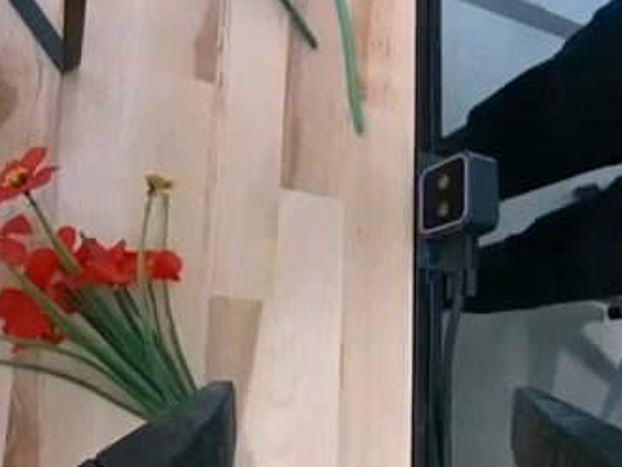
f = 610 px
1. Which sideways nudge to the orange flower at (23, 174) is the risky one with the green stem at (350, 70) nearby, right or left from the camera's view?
right
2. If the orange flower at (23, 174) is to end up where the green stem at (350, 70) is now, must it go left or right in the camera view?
right
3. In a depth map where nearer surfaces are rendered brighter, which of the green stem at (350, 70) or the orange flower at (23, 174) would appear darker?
the green stem
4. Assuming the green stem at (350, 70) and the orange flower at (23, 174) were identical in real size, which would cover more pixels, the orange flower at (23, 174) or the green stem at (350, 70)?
the orange flower
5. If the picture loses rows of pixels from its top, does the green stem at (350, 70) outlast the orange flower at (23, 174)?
no
